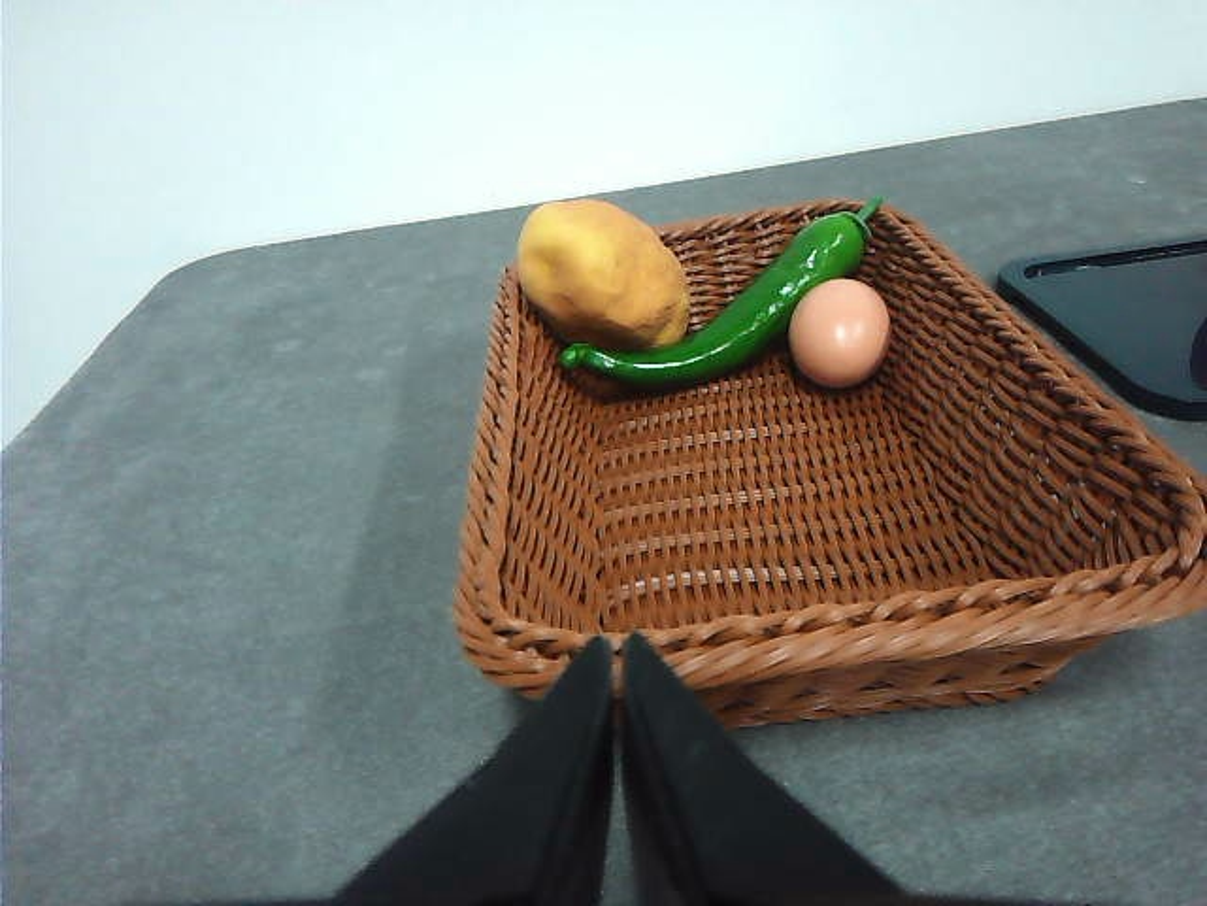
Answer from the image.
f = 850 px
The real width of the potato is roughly 7.5 centimetres.
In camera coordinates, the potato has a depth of 35.7 centimetres.
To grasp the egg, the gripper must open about 4.3 centimetres.
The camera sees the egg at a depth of 36.1 centimetres.
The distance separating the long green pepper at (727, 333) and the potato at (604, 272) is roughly 6.9 centimetres.
